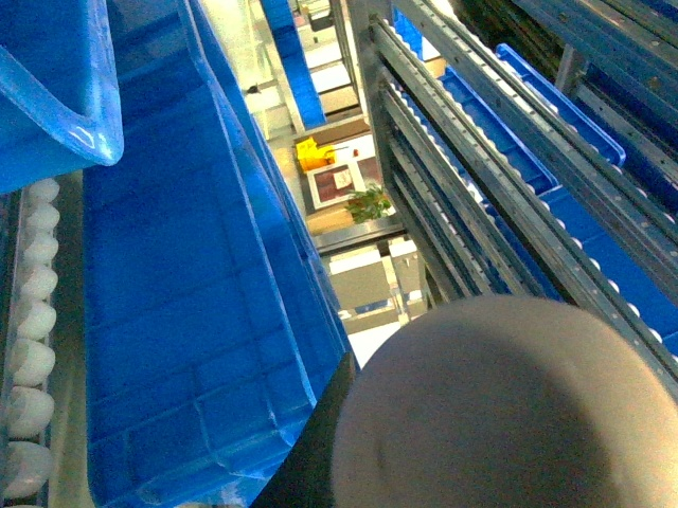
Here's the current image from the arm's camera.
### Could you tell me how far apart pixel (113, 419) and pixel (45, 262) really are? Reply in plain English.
Pixel (45, 262) lies at a distance from pixel (113, 419) of about 8.2 inches.

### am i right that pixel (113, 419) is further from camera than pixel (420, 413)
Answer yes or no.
Yes.

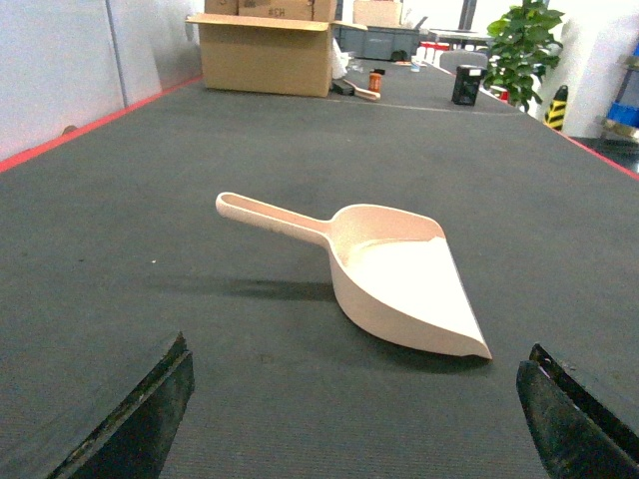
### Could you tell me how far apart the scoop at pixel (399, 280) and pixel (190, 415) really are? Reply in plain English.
Pixel (190, 415) lies at a distance from the scoop at pixel (399, 280) of about 10.6 inches.

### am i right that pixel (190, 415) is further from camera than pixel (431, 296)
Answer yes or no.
No.

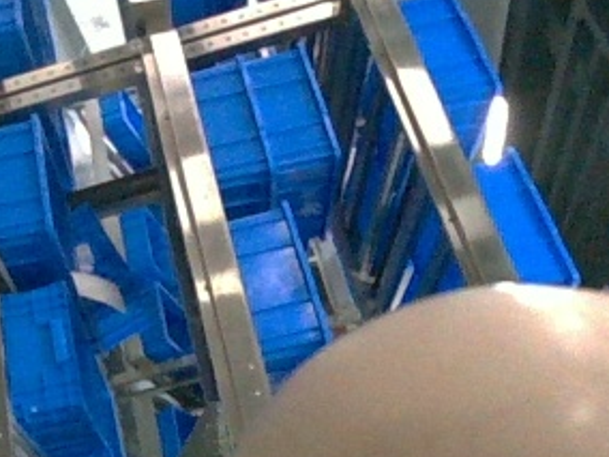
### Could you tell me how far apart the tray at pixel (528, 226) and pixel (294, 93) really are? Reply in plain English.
Pixel (294, 93) lies at a distance from the tray at pixel (528, 226) of about 24.5 inches.

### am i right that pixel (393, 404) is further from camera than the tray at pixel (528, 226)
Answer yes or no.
No.

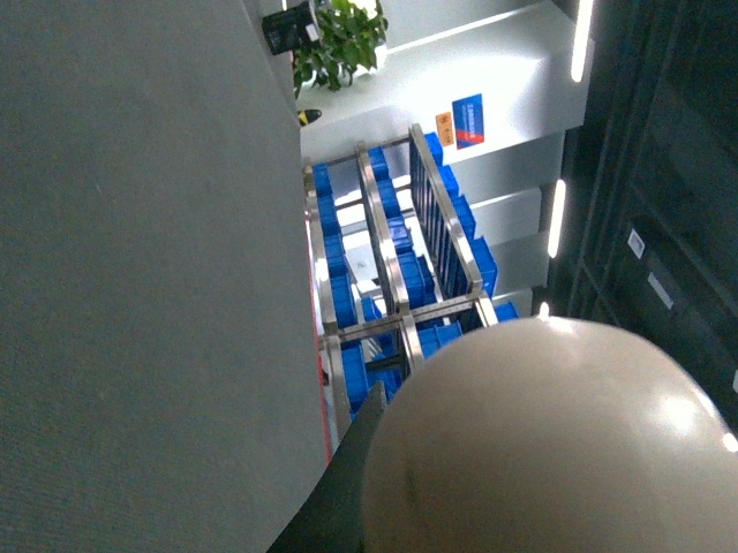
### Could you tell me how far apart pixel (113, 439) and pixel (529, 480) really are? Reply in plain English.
Pixel (529, 480) lies at a distance from pixel (113, 439) of about 10.9 inches.

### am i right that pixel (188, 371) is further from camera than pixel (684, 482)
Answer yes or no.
Yes.

